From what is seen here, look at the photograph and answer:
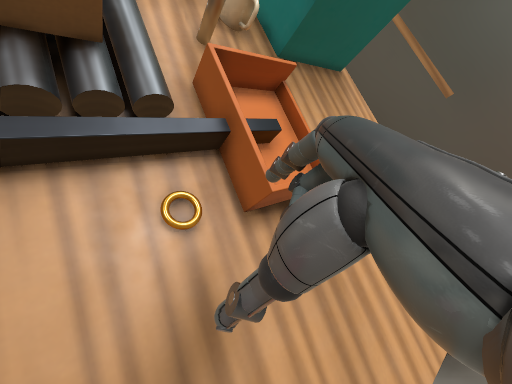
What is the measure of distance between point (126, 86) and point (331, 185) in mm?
369

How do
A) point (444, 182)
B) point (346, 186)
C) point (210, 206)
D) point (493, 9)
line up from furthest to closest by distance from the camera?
point (493, 9)
point (210, 206)
point (346, 186)
point (444, 182)

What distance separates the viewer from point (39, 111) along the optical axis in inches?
11.15

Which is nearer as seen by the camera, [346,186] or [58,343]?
[346,186]

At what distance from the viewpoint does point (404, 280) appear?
62mm

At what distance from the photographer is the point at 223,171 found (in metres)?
0.408

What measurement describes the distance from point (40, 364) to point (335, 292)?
0.408 m

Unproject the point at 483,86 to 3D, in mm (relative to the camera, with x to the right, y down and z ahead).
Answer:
(1076, -499, 1091)

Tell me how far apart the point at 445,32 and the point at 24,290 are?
175.3 cm

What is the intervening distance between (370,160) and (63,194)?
333 mm

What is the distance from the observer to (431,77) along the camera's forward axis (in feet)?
4.048

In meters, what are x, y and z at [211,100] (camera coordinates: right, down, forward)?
(-0.079, -0.163, 0.410)

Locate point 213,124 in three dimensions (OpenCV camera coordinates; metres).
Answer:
(-0.068, -0.107, 0.367)

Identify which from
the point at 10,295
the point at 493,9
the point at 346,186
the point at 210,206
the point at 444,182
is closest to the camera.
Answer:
the point at 444,182

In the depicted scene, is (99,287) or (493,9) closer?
(99,287)

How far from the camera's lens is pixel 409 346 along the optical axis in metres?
0.468

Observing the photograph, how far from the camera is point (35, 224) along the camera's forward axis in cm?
25.2

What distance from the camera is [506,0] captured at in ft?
3.252

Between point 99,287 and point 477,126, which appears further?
point 477,126

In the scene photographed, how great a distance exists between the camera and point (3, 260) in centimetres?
22.9

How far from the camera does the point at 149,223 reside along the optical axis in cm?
31.2

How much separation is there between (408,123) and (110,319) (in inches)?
63.75

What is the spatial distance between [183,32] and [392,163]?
1.907 ft
